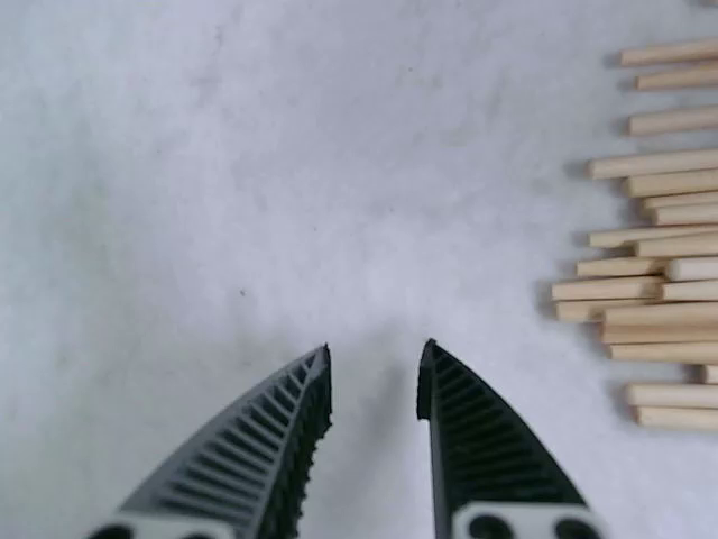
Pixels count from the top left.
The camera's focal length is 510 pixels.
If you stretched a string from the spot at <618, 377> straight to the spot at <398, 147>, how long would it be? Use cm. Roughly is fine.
8
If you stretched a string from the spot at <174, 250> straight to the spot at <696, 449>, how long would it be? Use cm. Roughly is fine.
14
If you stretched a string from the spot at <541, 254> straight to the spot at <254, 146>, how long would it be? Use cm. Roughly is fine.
8
